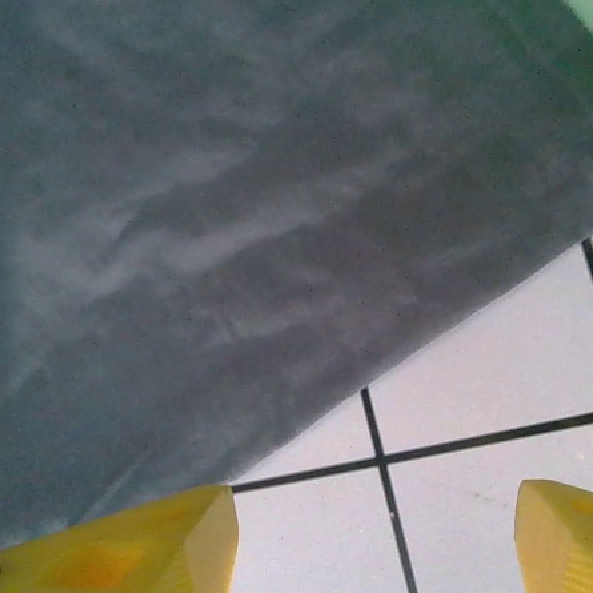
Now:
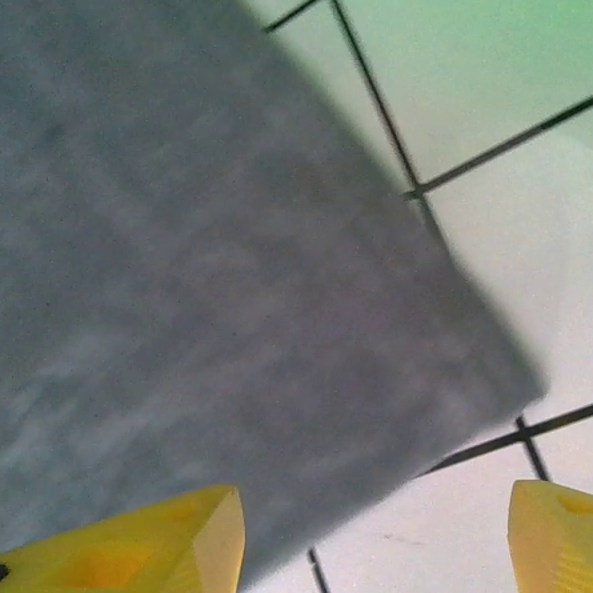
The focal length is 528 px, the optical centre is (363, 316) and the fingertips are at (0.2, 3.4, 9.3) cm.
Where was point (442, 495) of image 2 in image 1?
[542, 460]
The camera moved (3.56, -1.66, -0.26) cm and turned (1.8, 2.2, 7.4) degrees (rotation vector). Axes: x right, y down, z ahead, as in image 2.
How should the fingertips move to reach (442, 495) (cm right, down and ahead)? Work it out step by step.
Same point in image 1: (542, 460)
Lens distortion: small
With the camera's turn undone = (542, 460) rotated by (-1.8, -2.2, -7.4) degrees = (539, 453)
Disparity in x = 539 - 442 = 97 px
Pixels from centre = 539 - 363 = 176 px
Depth = (focal length * move right - pixels from centre * move ahead) / disparity = (528 * 3.56 - 176 * (-0.26)) / 97 = (1879.68 - (-45.76)) / 97 = 1925.44 / 97 = 19.8 cm
Right of the camera = (x - centre x) * depth / focal length = (442 - 363) * 19.8 / 528 = 3.0 cm
Down from the camera = (y - centre y) * depth / focal length = (495 - 316) * 19.8 / 528 = 6.7 cm
From the fingertips = (right, down, depth) - fingertips = (3.0, 6.7, 19.8) - (0.2, 3.4, 9.3) = (2.8, 3.3, 10.5) cm
Between the fingers? no
